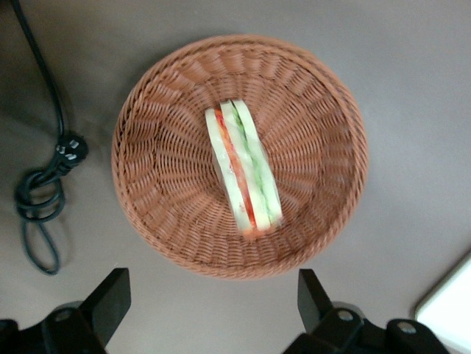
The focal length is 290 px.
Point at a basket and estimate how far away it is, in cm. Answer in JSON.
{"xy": [155, 192], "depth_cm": 37.0}
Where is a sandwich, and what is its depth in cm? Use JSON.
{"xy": [243, 178], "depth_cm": 28.2}
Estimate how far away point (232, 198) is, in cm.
27.4
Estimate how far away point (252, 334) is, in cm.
48.8
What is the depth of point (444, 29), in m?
0.333
